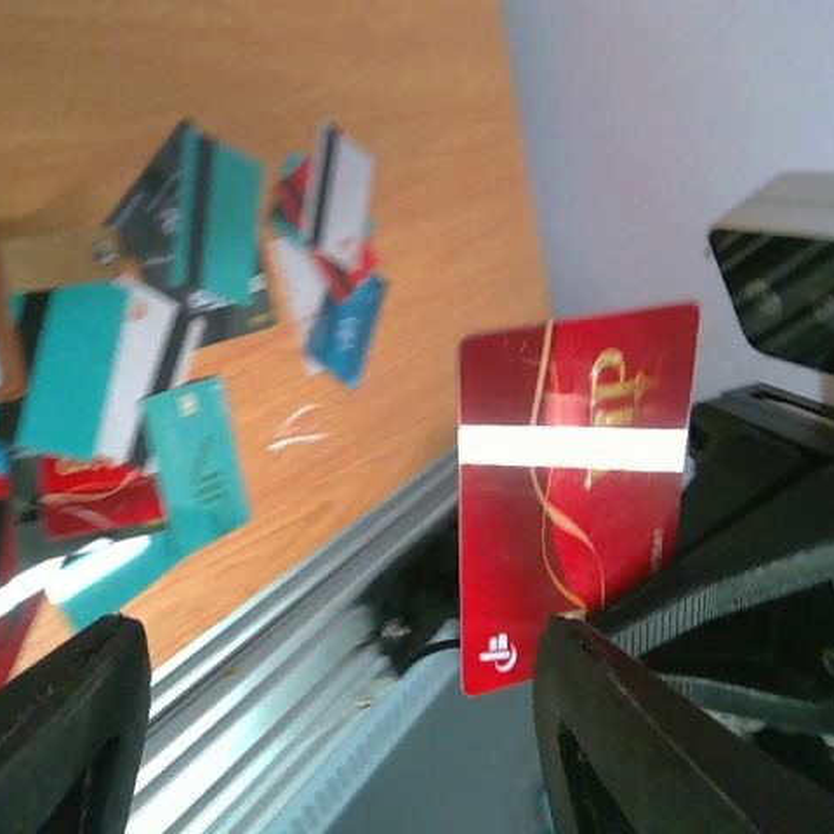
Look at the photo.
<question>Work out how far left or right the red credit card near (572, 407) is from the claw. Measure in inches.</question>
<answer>Maybe 2 in to the right.</answer>
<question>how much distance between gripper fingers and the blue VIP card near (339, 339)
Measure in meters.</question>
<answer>I estimate 0.36 m.</answer>
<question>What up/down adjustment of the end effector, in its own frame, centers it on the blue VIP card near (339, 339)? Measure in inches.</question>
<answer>Move the gripper 3 in down.</answer>
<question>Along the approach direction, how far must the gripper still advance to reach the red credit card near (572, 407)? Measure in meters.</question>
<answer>It's 0.05 m.</answer>
